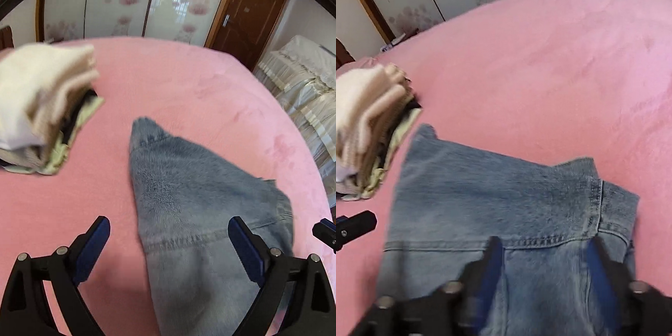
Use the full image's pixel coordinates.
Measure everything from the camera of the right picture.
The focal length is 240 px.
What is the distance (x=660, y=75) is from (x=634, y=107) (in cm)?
9.6

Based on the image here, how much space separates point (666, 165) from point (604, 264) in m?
0.190

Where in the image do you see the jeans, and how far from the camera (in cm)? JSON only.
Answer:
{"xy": [505, 193], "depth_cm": 22.7}

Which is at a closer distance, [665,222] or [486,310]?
[486,310]

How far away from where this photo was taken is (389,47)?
1.580m

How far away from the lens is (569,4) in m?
0.633

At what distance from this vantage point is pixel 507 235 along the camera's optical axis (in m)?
0.211

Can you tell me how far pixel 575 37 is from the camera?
452 millimetres

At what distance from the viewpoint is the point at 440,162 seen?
263 mm

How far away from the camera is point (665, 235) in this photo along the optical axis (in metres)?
0.171

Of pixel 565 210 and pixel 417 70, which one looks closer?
pixel 565 210

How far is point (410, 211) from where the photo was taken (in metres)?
0.250

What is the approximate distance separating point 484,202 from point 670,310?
19.8 cm

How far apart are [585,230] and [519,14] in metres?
0.800

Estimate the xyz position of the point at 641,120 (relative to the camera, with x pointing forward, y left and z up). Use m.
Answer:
(0.257, -0.173, 0.064)

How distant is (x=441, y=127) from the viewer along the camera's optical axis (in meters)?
0.428

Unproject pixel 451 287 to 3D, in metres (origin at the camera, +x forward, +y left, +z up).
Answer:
(0.078, 0.021, -0.043)

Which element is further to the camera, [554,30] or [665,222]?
[554,30]
